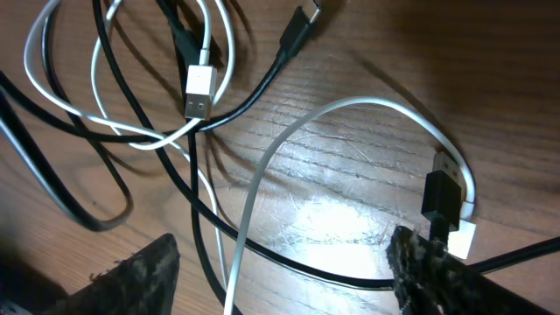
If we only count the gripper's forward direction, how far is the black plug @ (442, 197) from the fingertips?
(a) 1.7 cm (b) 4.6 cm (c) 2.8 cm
(a)
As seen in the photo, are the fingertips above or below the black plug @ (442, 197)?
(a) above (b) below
(b)
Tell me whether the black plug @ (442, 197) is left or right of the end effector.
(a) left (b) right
(b)
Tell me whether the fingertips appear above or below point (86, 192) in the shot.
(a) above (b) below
(b)
